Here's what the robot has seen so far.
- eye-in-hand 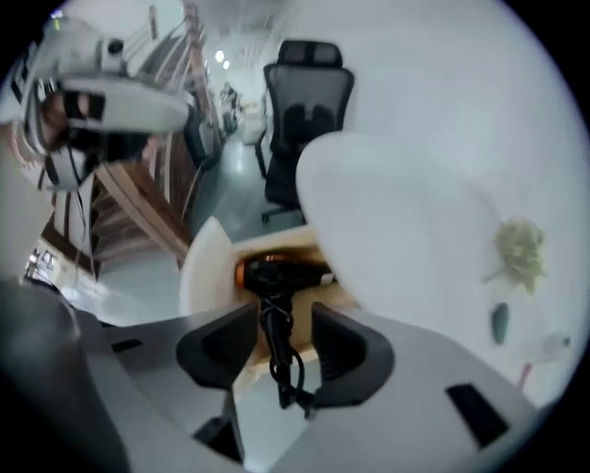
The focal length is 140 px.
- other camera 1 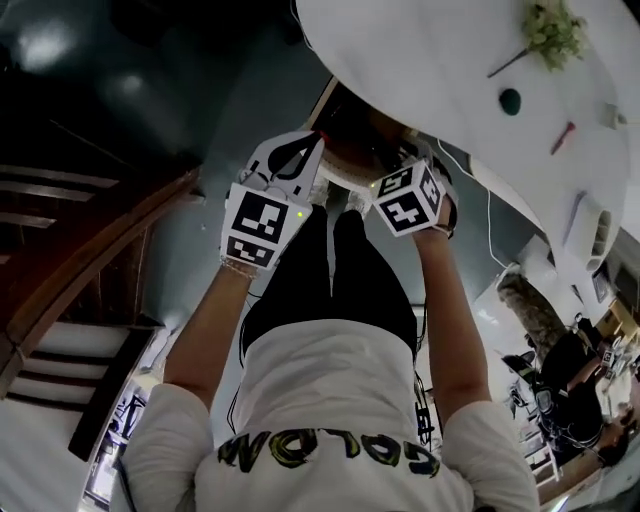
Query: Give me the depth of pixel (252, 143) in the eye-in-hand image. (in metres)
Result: ~0.512 metres.
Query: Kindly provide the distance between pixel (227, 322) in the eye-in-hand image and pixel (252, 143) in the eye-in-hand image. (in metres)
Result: ~0.643 metres.
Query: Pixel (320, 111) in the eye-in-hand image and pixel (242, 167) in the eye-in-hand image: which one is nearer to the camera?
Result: Pixel (320, 111) in the eye-in-hand image.
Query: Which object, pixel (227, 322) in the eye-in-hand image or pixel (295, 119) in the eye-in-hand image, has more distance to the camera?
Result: Pixel (295, 119) in the eye-in-hand image.
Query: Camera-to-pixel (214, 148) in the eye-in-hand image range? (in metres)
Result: ~1.497 metres.
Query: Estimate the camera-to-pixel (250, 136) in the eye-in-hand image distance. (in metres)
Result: ~0.542 metres.
